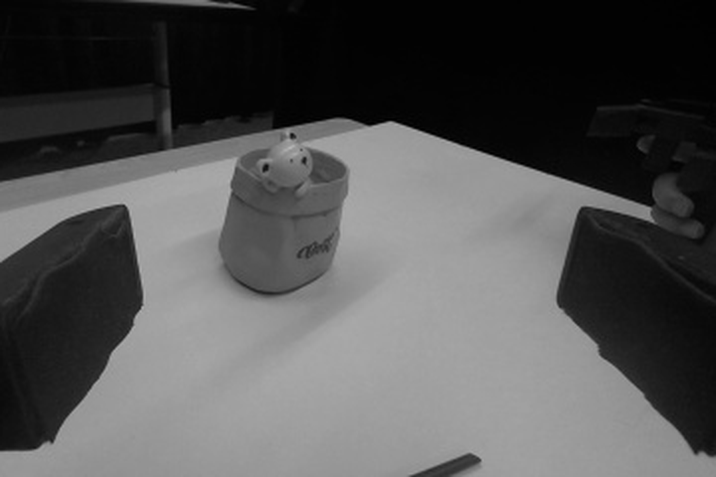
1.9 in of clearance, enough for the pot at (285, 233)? No
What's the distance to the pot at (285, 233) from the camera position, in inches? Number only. 10.4
